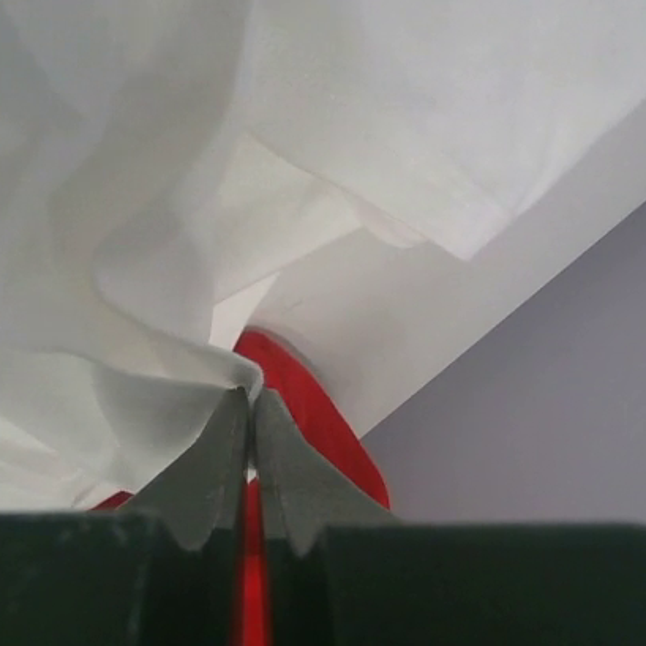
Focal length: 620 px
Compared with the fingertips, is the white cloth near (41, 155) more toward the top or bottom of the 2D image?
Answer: Top.
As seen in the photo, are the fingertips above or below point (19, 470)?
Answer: Above.
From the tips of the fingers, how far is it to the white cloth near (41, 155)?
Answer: About 7.4 cm.
